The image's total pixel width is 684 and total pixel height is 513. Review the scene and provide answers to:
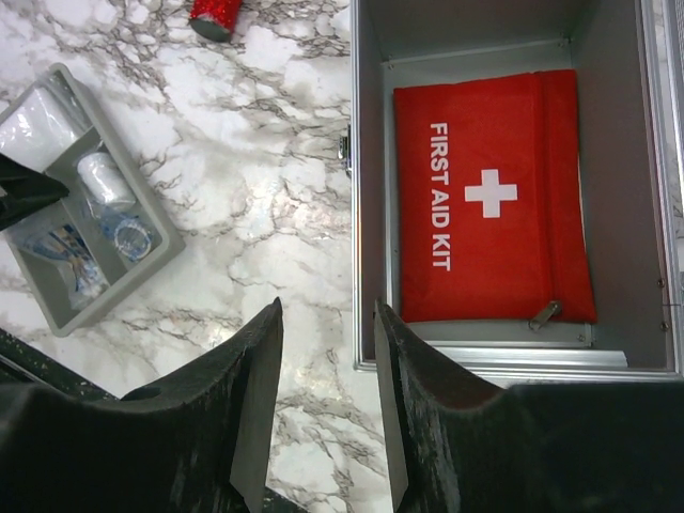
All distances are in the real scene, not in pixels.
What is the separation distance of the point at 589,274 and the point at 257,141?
0.296 meters

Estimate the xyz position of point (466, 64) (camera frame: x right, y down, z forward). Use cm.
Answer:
(10.1, -16.1, 34.5)

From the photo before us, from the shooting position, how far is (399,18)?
302 mm

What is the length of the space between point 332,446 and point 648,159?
0.292 m

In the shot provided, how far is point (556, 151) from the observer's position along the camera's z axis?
0.302m

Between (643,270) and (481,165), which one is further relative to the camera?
(481,165)

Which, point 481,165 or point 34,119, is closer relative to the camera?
point 481,165

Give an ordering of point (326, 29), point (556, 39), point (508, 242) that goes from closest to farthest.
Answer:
point (508, 242), point (556, 39), point (326, 29)

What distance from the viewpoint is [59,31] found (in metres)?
0.459

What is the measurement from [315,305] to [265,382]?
24.4cm

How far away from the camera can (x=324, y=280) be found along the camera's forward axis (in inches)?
14.09

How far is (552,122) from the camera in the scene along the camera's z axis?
0.998ft

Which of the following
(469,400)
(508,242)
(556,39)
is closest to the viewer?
(469,400)

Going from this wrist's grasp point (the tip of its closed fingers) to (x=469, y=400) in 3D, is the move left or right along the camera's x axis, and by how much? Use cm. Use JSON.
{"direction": "right", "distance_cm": 2.6}

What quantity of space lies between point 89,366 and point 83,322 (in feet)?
0.177

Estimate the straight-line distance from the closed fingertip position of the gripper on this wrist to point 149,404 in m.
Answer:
0.087

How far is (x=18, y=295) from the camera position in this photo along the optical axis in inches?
17.02

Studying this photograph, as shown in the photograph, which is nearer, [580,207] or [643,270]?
[643,270]

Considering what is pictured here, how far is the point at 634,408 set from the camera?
0.108 ft

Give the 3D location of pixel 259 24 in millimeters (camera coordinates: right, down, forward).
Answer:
(-83, -226, 401)

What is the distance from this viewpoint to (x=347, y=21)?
1.247 ft

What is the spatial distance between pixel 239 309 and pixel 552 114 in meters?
0.295

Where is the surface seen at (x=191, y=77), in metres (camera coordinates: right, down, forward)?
(-0.151, -0.179, 0.412)

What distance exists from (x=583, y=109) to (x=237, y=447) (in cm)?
32.6

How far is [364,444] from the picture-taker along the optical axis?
0.335 m

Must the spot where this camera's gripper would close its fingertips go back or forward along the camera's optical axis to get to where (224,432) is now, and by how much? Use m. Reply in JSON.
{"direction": "back", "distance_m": 0.073}

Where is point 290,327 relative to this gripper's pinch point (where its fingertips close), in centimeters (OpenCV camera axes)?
(-4.1, 3.9, 21.1)
